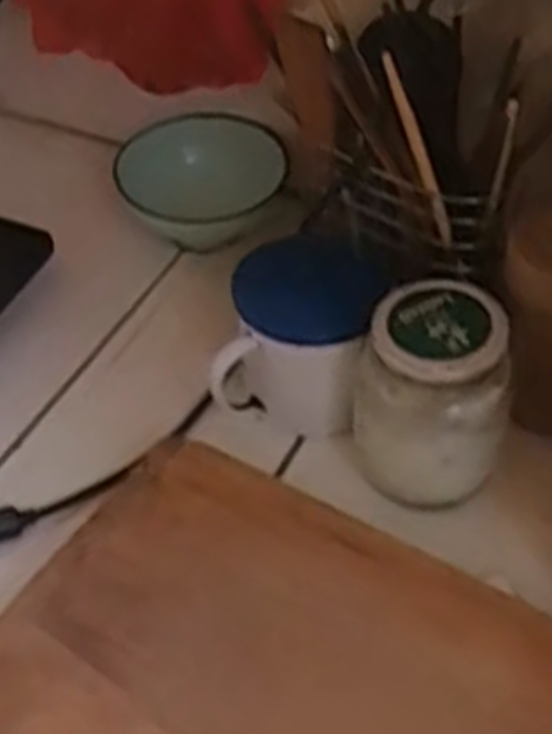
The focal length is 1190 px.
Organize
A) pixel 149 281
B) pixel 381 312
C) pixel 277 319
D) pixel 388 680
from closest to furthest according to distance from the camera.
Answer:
pixel 388 680 → pixel 381 312 → pixel 277 319 → pixel 149 281

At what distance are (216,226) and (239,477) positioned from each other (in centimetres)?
25.0

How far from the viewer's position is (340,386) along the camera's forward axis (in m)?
0.74

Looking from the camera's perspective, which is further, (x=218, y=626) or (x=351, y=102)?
(x=351, y=102)

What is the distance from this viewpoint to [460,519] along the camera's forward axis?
74.5 cm

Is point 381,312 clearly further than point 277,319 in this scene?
No

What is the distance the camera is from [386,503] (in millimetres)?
777

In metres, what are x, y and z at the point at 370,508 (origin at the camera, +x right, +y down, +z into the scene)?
(0.060, 0.089, 0.779)

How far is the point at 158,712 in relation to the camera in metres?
0.60

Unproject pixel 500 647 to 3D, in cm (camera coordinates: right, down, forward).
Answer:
(11.2, 13.9, 62.6)

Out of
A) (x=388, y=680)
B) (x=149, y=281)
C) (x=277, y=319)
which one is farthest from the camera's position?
(x=149, y=281)

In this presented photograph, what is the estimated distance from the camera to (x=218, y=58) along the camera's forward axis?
78.4 centimetres

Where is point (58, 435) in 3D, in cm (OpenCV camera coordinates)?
(-14.4, 4.5, 79.1)

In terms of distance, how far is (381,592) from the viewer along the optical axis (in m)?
0.64

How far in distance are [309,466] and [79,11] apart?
323mm

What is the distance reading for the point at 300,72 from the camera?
713 millimetres

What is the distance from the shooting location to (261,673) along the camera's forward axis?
0.60m

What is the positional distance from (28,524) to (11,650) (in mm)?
109

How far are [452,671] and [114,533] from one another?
0.643ft

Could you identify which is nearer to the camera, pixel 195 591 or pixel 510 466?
pixel 195 591

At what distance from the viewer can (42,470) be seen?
2.534ft

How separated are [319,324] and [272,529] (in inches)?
5.54

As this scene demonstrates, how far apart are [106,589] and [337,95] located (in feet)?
1.02
